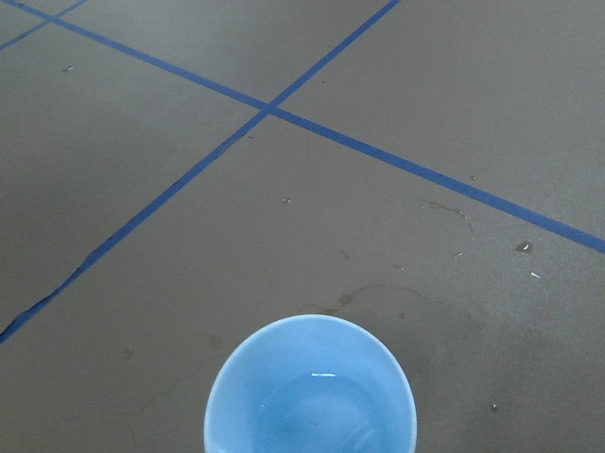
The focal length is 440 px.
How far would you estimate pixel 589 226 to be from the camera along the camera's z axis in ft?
0.926

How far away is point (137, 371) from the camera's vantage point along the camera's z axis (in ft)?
0.870

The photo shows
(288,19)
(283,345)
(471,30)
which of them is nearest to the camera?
(283,345)

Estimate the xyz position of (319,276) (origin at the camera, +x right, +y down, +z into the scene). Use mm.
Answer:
(11, 34, 287)

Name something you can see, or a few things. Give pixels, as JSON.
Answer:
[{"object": "little water", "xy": [317, 406]}]

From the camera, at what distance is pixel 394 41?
0.441 metres

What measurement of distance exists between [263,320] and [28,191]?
10.04 inches

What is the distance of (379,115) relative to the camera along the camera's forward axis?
1.234 ft

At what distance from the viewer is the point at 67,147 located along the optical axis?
409 mm

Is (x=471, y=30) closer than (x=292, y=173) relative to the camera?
No

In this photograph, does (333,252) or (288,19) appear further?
(288,19)

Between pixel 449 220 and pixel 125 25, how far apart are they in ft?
1.548

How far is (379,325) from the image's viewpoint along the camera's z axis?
0.858 feet

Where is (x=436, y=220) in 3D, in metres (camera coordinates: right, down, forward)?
(0.092, -0.003, 0.302)

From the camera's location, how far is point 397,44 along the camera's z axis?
43.6cm

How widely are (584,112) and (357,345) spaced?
0.961ft

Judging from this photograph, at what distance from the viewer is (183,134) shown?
1.302 ft

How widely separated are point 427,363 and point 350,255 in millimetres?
85
